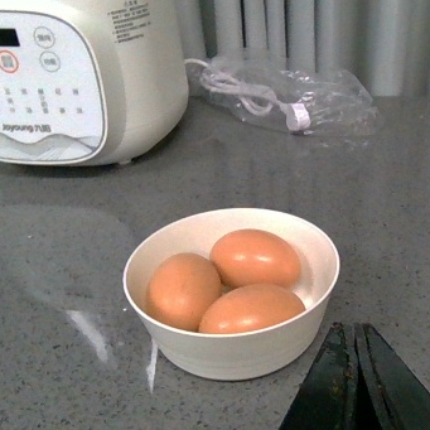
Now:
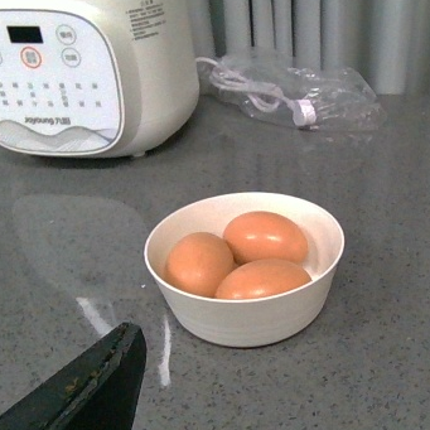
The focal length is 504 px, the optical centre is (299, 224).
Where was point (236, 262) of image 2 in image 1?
[223, 286]
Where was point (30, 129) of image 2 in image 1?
[9, 136]
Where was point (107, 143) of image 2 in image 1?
[90, 151]
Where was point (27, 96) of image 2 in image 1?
[4, 102]
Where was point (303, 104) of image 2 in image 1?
[296, 107]
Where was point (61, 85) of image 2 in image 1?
[39, 90]
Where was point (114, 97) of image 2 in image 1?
[96, 103]
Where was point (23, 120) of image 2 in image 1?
[0, 127]
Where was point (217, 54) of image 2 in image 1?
[207, 55]
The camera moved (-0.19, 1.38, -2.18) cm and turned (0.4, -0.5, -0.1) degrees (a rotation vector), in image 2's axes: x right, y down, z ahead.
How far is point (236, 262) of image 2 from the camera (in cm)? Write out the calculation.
In image 1: (223, 286)
Lens distortion: small
With the camera's turn undone = (223, 286) rotated by (-0.4, 0.5, 0.1) degrees = (227, 289)
Disparity in y = 289 − 262 = 27 px
Pixels from centre = 289 − 224 = 65 px
Depth = (focal length × move down − pixels from centre × move ahead) ÷ disparity = (504 × 1.38 − 65 × (-2.18)) ÷ 27 = (695.52 − (-141.7)) ÷ 27 = 837.22 ÷ 27 = 31.0 cm
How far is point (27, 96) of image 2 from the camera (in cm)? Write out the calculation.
In image 1: (4, 102)
Lens distortion: small
With the camera's turn undone = (4, 102) rotated by (-0.4, 0.5, 0.1) degrees = (11, 106)
Disparity in x = 11 − 27 = -16 px
Pixels from centre = 11 − 299 = -288 px
Depth = (focal length × move right − pixels from centre × move ahead) ÷ disparity = (504 × (-0.19) − (-288) × (-2.18)) ÷ (-16) = (-95.76 − 627.84) ÷ (-16) = -723.6 ÷ (-16) = 45.2 cm
